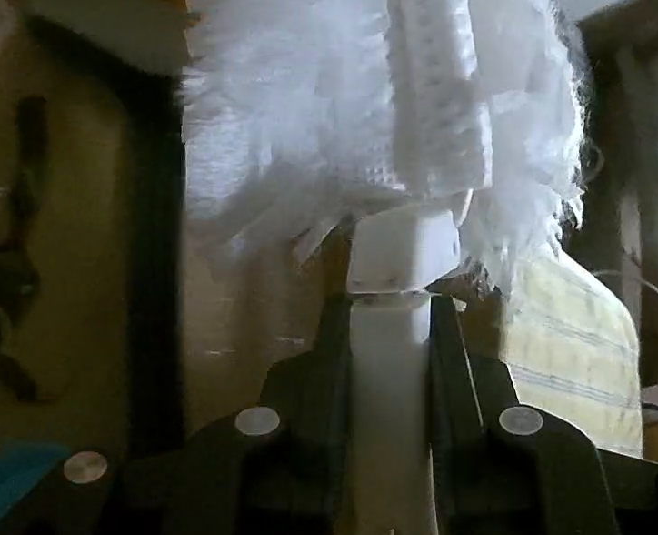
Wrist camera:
Figure out whether the long-handled scraper at column 146, row 95 or the surface at column 533, row 445 is nearer the camera. Tell me briefly.
Answer:
The surface at column 533, row 445, it seems.
Check the photo: how much farther is the surface at column 177, row 288 than the surface at column 124, row 482, in meters? A rough figure will do. Tell me briefly.
Answer:
It's 0.14 m farther away.
From this vantage point, how far off is the surface at column 385, row 499, in meters? A rough figure will do. Tell me briefly.
Answer:
I'd estimate 0.10 m.
The surface at column 645, row 62 and the surface at column 363, row 469: which one is nearer to the camera? Tell me briefly.
Answer:
Closer: the surface at column 363, row 469
I want to know how far the surface at column 551, row 442 is from the camera. (Unit: meters) A rough figure will do. Tell me briefly.
Answer:
The camera is 0.07 m from the surface at column 551, row 442.
Please compute the straight-line distance between the surface at column 177, row 288 and the long-handled scraper at column 146, row 95. (Unit: meters) A rough figure will do. Tell me briefly.
Answer:
0.09 m
How far is the surface at column 645, row 62 located from the surface at column 385, row 499, in meters? A rough figure will do. Tell me briefly.
Answer:
roughly 0.99 m
